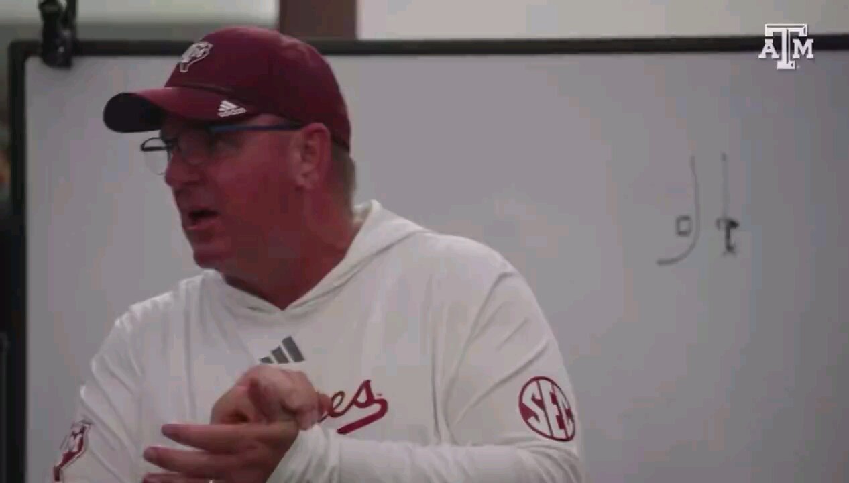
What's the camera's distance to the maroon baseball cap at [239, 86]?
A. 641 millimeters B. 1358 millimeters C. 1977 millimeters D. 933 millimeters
B
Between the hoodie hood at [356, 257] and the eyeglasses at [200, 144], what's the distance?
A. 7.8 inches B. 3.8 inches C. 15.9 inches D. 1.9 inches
A
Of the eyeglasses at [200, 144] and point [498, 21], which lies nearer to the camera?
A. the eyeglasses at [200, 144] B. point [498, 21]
A
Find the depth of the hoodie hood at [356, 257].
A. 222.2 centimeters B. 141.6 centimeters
B
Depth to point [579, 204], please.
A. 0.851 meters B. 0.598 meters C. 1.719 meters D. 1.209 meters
C
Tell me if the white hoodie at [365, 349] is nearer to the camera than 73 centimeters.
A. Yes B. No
B
